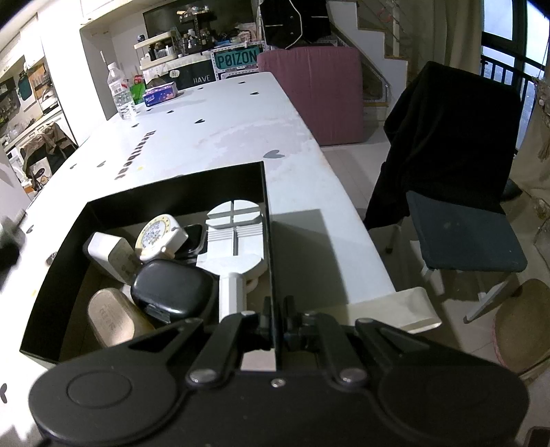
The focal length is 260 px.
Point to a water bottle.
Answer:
(120, 93)

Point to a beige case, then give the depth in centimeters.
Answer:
(113, 323), 14.5 centimeters

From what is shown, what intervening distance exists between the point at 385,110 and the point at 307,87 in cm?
83.1

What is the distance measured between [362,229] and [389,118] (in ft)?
2.389

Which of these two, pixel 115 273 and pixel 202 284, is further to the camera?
pixel 115 273

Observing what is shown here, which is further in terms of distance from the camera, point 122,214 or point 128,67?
point 128,67

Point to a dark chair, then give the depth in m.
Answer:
(454, 172), 0.695 m

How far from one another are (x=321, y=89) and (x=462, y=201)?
1.261 m

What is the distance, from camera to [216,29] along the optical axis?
1.495 meters

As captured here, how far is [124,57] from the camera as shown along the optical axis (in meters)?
1.634

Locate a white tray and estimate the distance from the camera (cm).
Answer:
[395,309], 16.7 cm

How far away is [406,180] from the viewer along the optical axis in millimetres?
778

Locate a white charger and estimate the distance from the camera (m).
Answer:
[110, 258], 0.188 m

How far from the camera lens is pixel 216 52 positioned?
58.14 inches

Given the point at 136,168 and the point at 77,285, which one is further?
the point at 136,168

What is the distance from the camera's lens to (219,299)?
0.173 meters

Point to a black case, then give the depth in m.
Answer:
(172,292), 0.172 m

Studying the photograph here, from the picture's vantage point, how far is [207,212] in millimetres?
241

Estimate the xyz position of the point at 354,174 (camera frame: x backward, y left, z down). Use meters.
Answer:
(-1.528, -0.459, -0.402)

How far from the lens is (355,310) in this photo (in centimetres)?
17.9

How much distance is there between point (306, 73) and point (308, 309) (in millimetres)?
1712

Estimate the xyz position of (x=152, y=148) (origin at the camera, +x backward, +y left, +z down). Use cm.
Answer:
(-45.1, 26.2, -18.2)

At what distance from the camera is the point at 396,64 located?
159.5 centimetres
